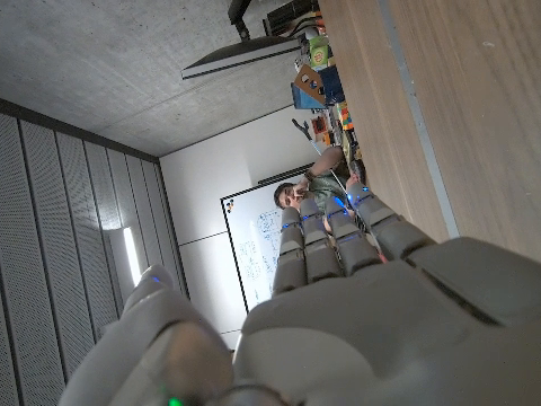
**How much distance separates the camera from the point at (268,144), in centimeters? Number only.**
244.3

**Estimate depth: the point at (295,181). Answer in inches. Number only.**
80.7

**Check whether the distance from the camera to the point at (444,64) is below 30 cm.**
yes

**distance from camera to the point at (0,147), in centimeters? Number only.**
126.3

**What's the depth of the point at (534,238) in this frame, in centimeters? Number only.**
15.8

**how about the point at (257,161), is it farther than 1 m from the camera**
yes

